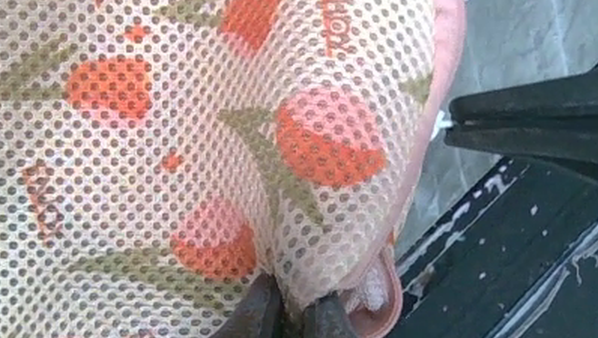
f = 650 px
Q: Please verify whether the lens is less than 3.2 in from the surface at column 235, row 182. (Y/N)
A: N
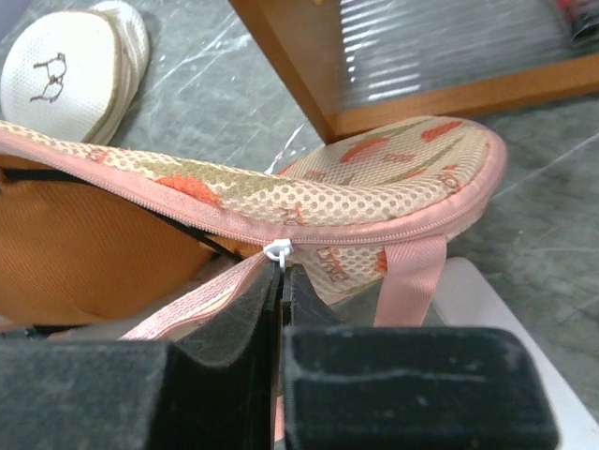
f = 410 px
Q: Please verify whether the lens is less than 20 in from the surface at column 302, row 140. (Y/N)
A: Y
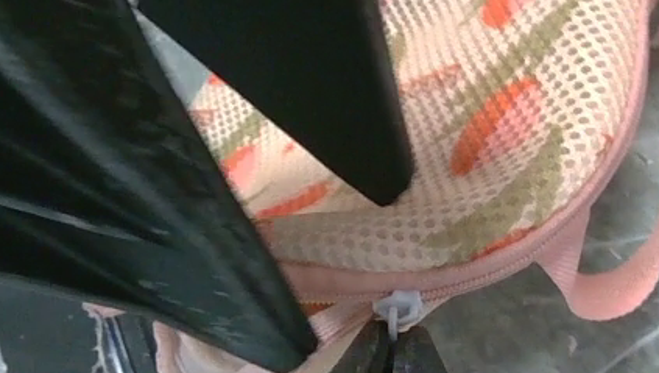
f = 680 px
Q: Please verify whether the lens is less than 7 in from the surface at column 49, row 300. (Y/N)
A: N
